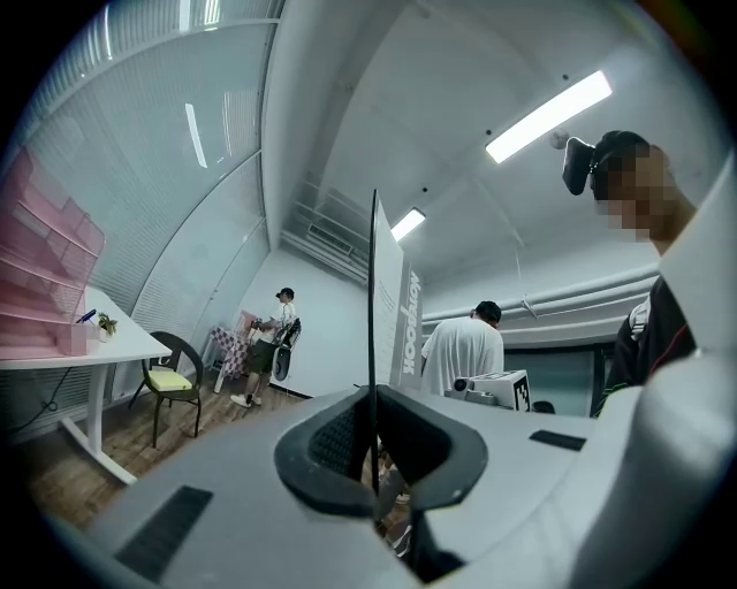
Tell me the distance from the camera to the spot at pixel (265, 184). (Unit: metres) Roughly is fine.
1.5
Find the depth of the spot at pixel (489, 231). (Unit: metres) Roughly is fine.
2.2
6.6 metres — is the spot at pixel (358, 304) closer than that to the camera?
yes
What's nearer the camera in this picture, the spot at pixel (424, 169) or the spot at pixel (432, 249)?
spot at pixel (424, 169)
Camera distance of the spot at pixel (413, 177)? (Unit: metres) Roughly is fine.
2.0
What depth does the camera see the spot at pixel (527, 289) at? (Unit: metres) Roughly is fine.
1.9
